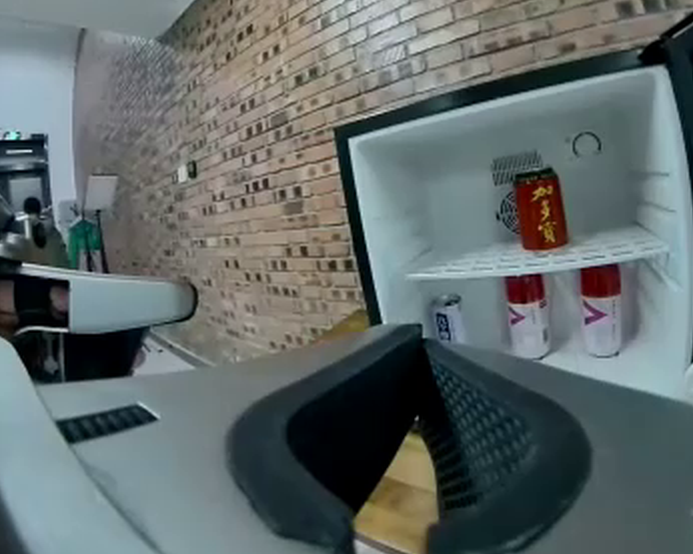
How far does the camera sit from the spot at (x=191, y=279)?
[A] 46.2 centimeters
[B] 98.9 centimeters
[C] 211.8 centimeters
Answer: [C]
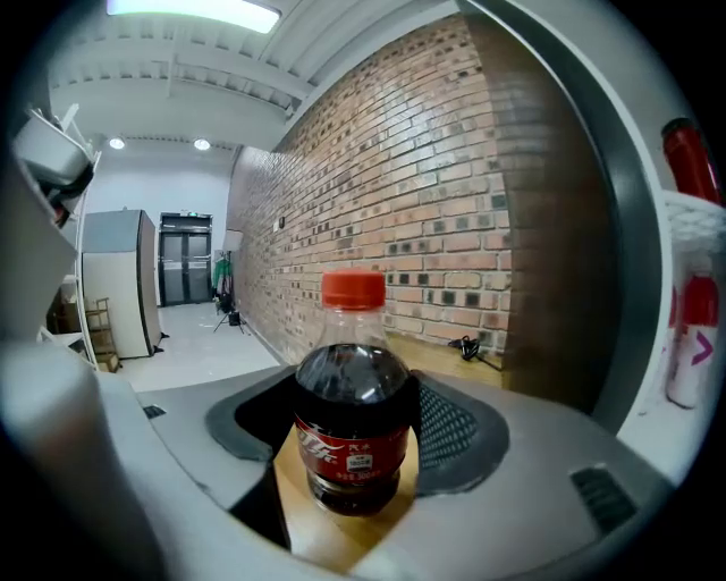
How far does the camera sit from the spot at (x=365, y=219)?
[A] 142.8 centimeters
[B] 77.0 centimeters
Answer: [B]
